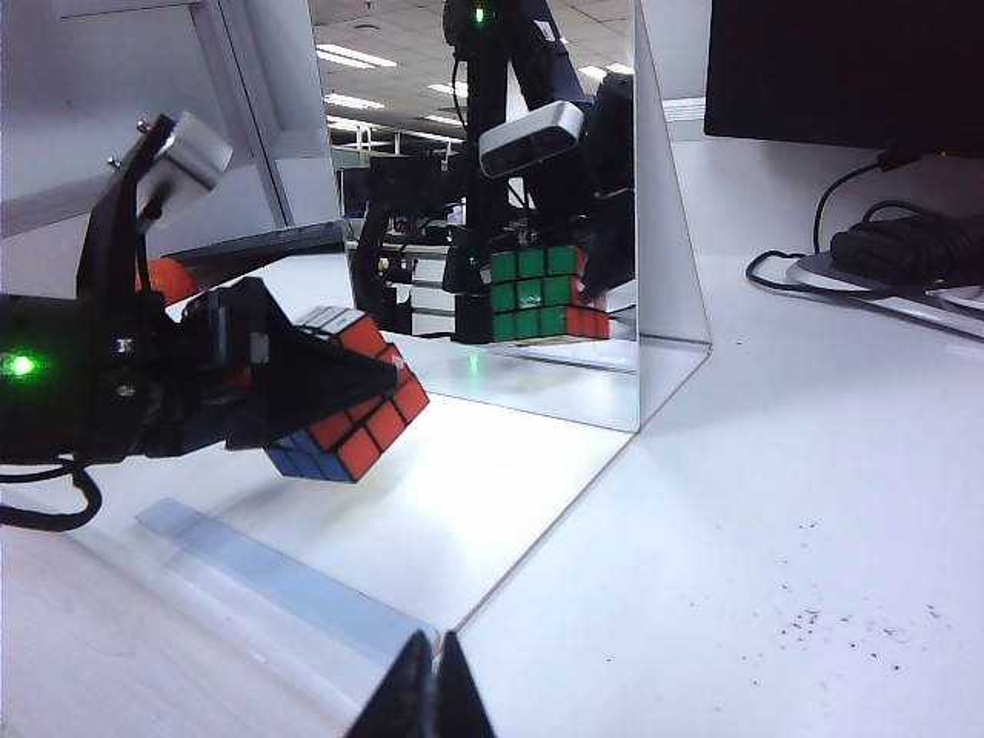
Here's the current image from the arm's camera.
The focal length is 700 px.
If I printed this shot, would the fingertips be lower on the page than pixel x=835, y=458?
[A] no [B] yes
[B] yes
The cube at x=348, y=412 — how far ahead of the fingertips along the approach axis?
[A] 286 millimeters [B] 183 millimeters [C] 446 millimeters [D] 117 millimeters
[B] 183 millimeters
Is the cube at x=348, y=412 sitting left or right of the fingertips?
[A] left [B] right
[A] left
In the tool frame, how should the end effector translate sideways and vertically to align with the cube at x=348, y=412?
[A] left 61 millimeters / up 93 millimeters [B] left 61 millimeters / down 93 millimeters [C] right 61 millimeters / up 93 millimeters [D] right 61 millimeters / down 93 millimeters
[B] left 61 millimeters / down 93 millimeters
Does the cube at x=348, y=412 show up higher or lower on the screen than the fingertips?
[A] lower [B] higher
[B] higher
